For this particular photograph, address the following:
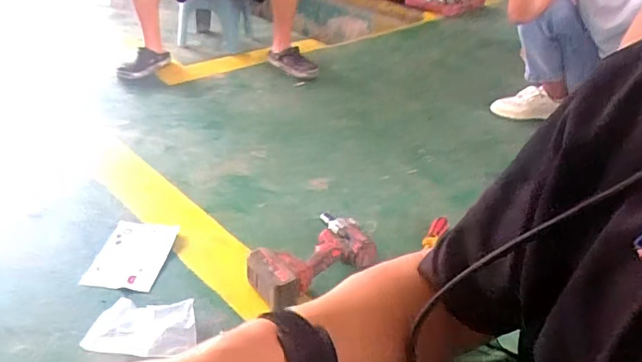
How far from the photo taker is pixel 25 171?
3.833ft

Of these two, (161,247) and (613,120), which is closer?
(613,120)

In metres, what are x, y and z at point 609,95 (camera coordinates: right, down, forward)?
(0.149, -0.044, 0.246)

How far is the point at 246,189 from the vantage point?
47.04 inches

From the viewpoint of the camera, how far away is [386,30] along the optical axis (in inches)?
95.81

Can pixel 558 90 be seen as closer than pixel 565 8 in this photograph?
No

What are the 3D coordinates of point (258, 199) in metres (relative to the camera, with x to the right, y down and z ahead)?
(-0.154, 0.046, 1.164)

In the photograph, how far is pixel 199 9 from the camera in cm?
186.1

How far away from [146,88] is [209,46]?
0.57m

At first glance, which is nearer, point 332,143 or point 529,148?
point 529,148

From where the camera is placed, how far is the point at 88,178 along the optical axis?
1143mm

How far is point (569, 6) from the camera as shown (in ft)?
4.30

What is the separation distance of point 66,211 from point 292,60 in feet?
3.30

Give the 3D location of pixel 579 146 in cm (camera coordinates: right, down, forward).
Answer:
(13.8, -1.8, 25.3)

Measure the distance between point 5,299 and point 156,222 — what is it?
0.32 metres

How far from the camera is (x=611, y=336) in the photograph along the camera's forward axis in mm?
226

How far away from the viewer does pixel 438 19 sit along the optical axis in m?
2.52

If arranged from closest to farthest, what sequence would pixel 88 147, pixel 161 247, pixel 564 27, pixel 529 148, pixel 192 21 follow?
pixel 529 148 < pixel 161 247 < pixel 88 147 < pixel 564 27 < pixel 192 21

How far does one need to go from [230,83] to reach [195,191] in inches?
26.34

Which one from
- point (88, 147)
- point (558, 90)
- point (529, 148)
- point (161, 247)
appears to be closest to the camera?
point (529, 148)

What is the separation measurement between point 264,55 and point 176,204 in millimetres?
1003

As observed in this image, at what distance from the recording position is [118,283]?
3.013 ft

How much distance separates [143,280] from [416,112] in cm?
108.5
